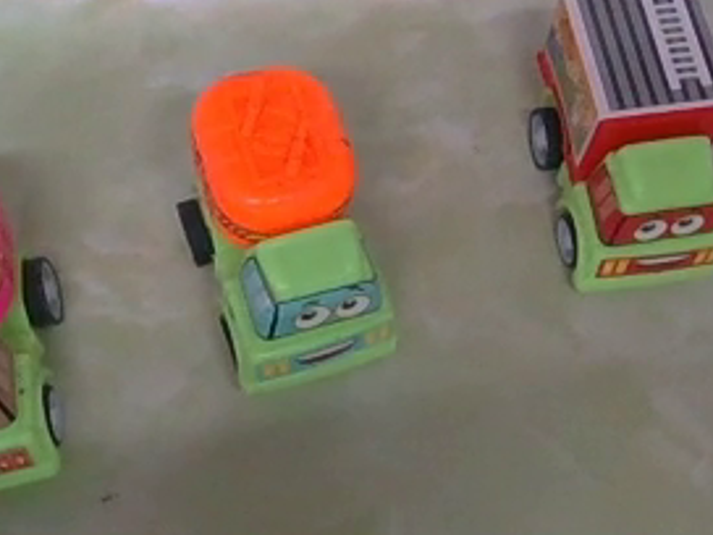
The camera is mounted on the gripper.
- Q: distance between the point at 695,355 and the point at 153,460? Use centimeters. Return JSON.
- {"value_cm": 10}
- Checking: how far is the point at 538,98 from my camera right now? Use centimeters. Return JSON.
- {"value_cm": 22}
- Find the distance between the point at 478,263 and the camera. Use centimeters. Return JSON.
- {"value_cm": 20}
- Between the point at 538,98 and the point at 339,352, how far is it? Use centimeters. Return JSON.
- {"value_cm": 7}
